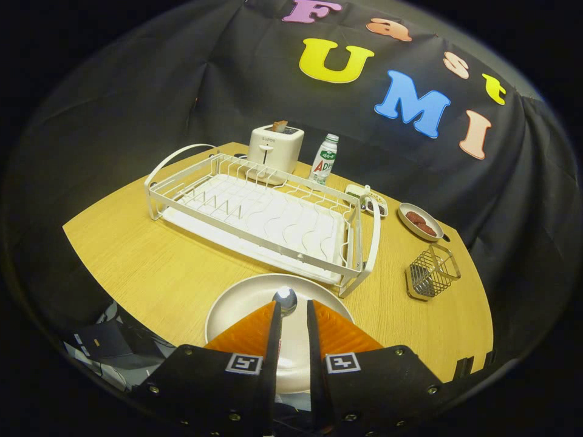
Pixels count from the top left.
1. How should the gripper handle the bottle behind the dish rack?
Grip its sides gently and keep it upright.
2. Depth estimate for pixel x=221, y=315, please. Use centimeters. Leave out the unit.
20.7
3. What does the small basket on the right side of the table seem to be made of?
It seems to be made of metal wire.
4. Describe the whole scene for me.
A gripper with orange fingers reaches over a plate on a wooden table. A dish rack stands in the middle, with a toaster, a bottle, a wire basket and other kitchen items around it. Colourful letters hang on a dark cloth backdrop behind the table.
